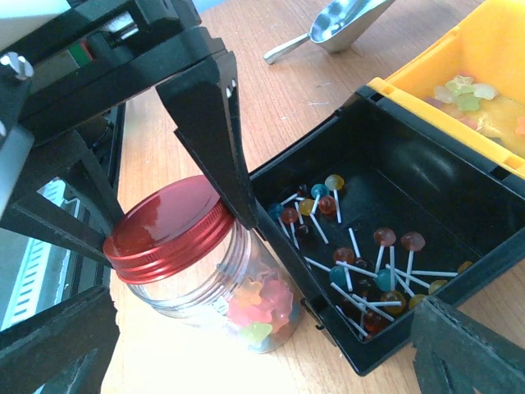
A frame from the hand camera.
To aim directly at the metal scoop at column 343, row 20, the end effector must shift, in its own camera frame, up.
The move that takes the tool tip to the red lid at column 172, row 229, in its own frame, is 0.040 m to the left, 0.000 m up and 0.044 m forward.
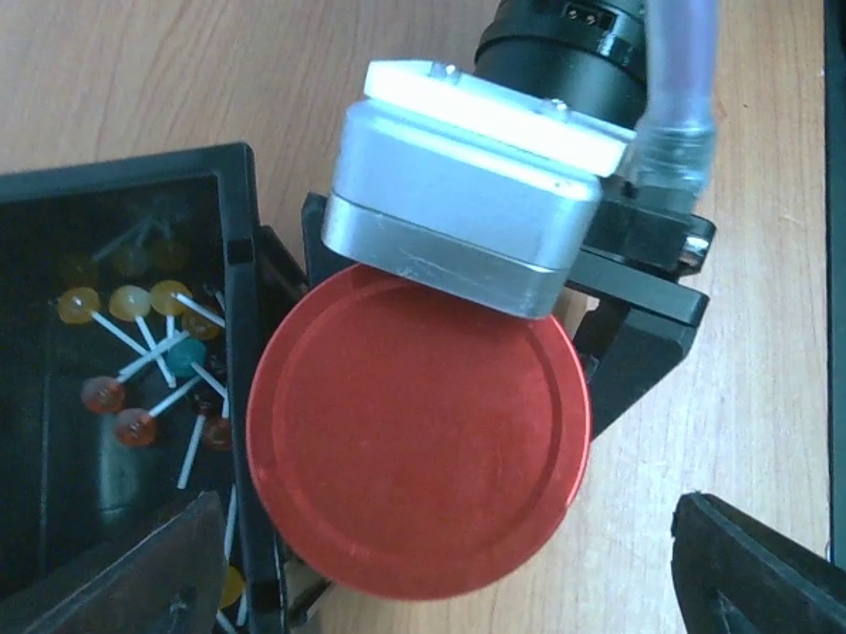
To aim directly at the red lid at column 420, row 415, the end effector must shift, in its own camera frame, up.
